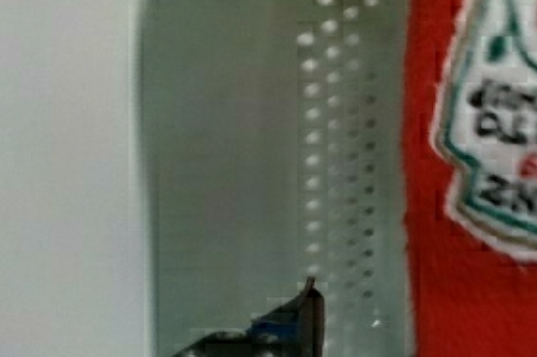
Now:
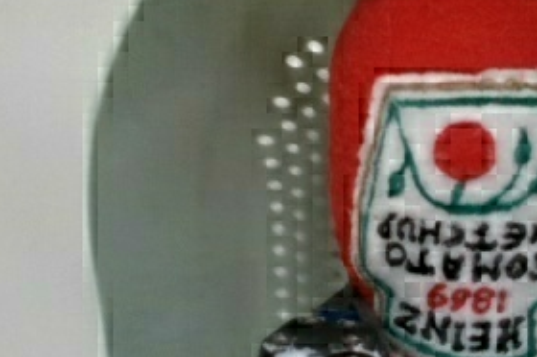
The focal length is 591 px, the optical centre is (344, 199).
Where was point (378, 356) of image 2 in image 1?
on the gripper
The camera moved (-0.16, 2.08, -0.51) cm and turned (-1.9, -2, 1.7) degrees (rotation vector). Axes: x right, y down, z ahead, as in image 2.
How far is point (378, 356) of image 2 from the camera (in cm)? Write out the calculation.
Match in image 1: it moves with the camera, so can't triangulate
Depth: about 11.7 cm
